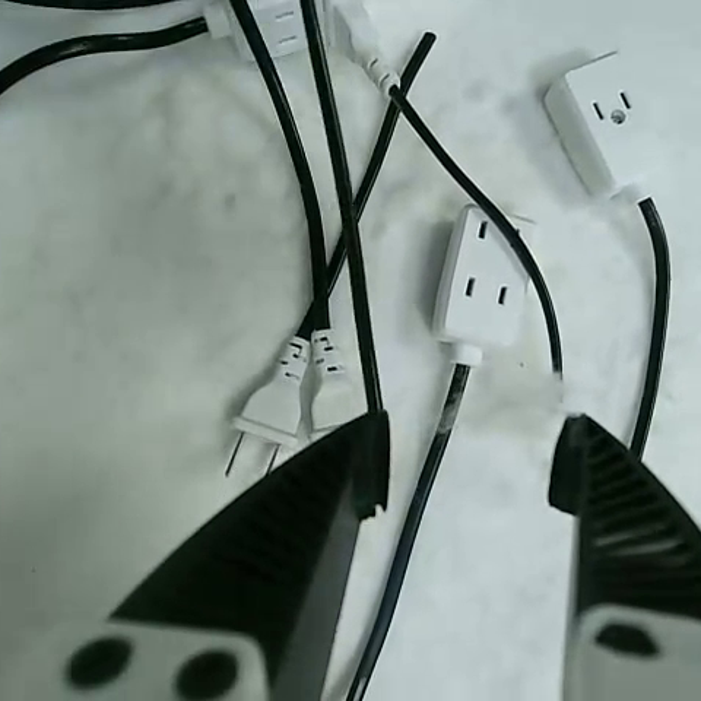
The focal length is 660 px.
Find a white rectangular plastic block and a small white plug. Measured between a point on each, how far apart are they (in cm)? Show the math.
White rectangular plastic block: pixel (592, 102), depth: about 25.2 cm
Small white plug: pixel (270, 416), depth: about 23.4 cm
Offset in the image plane: about 16.6 cm
Depth offset = 25.2 - 23.4 = 1.8 cm
Total distance = sqrt(offset in the image plane^2 + depth offset^2) = sqrt(16.6^2 + 1.8^2) = 16.7 cm
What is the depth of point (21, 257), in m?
0.234
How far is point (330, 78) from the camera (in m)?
0.261
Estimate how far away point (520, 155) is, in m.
0.266
